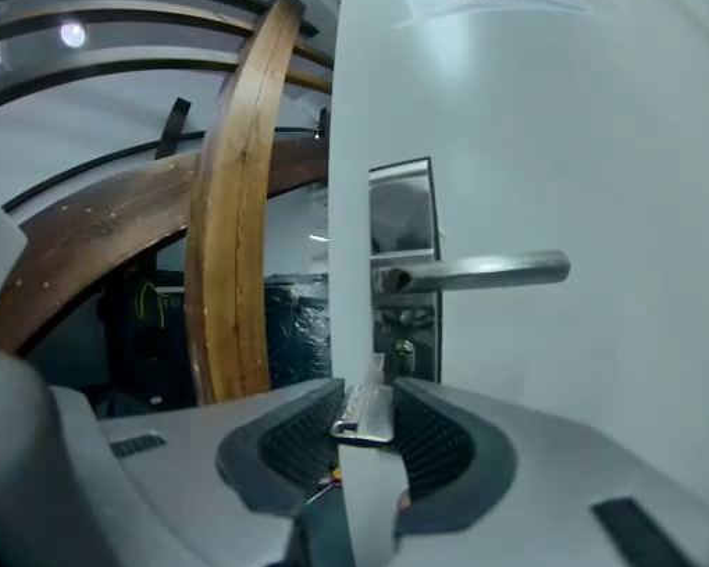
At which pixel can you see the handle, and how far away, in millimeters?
(480, 273), 107 millimeters

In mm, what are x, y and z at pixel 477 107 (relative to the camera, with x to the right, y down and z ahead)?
(126, -183, 156)

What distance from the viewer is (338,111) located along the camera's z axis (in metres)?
0.239

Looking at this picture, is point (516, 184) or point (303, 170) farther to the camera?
point (303, 170)

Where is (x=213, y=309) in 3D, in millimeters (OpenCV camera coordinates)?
(-288, 54, 390)

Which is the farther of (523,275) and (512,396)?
(512,396)

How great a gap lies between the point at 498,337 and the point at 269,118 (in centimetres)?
70.1

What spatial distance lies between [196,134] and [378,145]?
2052mm

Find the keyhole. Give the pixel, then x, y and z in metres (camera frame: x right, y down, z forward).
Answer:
(401,356), at (0.044, 0.071, 0.196)

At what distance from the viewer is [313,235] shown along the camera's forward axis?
69.97 inches

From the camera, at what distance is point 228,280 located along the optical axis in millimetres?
420

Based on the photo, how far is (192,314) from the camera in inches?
16.36

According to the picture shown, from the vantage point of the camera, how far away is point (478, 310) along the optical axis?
0.545ft

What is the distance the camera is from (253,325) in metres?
0.473

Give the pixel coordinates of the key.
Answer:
(370, 406)

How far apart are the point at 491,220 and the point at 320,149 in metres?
0.980

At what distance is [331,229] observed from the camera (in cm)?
24.2

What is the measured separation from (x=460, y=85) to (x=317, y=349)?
3.028 feet

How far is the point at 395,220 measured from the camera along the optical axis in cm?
19.9

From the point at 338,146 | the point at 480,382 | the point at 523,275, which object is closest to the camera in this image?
the point at 523,275
